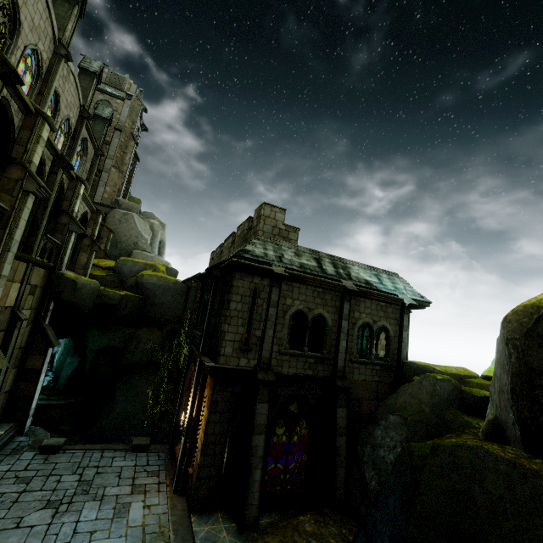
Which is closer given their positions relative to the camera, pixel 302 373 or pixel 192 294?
pixel 302 373

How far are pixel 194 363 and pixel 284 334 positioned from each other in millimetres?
5514

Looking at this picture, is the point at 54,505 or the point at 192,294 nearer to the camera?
the point at 54,505

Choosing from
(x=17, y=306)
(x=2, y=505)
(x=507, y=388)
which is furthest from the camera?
(x=17, y=306)

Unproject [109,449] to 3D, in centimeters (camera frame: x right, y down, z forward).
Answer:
(-828, 906, 1384)

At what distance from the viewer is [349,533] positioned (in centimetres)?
963

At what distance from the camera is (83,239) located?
69.3ft

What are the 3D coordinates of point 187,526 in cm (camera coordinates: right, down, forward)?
(-297, 907, 966)

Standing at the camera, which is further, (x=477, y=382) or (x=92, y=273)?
(x=92, y=273)

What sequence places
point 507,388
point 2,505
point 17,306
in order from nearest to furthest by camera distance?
point 507,388 < point 2,505 < point 17,306

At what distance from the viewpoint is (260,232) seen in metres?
13.6

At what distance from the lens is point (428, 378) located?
11.1m

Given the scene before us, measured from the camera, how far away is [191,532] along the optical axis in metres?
9.41

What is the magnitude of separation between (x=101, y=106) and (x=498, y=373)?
37.6 meters

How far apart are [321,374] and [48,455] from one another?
1321cm

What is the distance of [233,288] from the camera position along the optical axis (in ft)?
37.0

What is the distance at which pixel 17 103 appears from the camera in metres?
9.94

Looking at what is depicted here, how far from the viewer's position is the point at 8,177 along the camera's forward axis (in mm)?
10141

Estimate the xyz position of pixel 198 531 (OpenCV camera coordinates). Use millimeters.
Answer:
(-2453, 8792, 9180)

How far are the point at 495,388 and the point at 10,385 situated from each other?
20.2 metres

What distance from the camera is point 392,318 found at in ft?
46.8

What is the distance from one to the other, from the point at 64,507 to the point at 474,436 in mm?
13380

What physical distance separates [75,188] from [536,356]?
2102cm
